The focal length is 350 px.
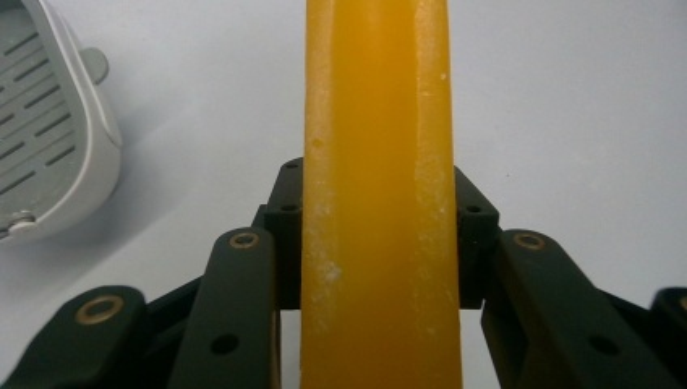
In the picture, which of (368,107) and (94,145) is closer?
(368,107)

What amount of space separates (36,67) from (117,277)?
4.42 inches

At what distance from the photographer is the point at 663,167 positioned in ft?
0.752

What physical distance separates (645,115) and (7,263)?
39.7 centimetres

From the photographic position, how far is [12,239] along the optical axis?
0.480 ft

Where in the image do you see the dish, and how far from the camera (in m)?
(46, 138), 0.165 m

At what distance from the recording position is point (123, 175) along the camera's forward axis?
199 millimetres

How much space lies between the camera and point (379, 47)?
7.3 cm

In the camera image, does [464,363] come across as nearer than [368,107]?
No

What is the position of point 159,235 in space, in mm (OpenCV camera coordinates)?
(-101, 23, 192)

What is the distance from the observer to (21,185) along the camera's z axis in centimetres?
16.3

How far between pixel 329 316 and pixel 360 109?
0.137ft

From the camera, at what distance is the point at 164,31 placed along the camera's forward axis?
226 mm

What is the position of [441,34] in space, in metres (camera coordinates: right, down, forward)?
(0.021, -0.035, 0.076)

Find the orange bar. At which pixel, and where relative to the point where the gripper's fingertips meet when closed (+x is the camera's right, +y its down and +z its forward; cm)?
(376,195), offset (0.2, 0.5, -3.7)

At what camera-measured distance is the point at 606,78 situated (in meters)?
0.243

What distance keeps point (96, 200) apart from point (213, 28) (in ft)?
0.434

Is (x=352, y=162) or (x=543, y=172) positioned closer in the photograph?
(x=352, y=162)

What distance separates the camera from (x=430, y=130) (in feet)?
0.239
